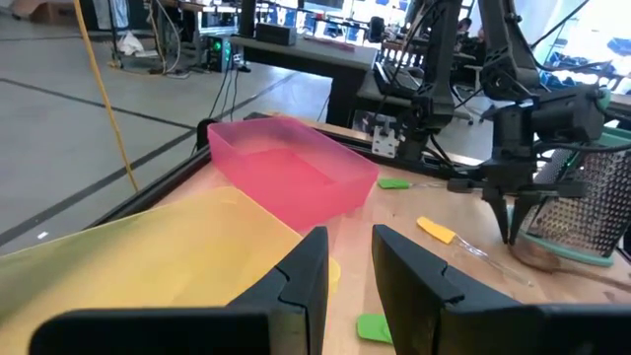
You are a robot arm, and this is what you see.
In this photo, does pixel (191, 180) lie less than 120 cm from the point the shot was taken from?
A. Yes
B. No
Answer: A
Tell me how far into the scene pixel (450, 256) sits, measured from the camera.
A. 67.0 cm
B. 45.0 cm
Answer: B
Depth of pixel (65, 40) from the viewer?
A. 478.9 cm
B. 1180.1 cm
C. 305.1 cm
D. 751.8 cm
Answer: A
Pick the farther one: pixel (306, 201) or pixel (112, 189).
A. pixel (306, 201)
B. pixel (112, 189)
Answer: B
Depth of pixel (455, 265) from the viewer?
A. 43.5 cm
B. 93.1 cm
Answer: A
